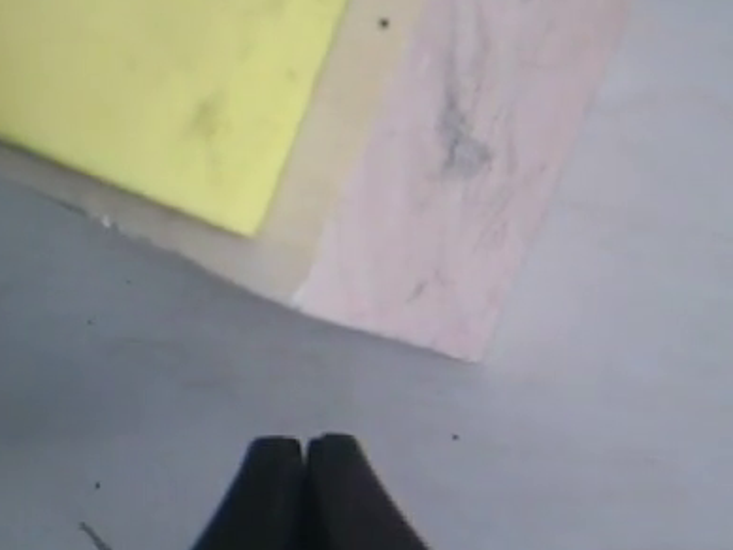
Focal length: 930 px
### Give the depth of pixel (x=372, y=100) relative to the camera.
115 millimeters.

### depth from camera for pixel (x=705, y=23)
179 millimeters.

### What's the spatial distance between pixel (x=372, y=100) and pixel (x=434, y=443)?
91 millimeters.

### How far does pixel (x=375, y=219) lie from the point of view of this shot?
125 millimeters.

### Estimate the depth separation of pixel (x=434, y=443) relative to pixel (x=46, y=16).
109 millimeters.

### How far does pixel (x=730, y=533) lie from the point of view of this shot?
164 millimeters.

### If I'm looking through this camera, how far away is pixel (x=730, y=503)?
164 millimeters.

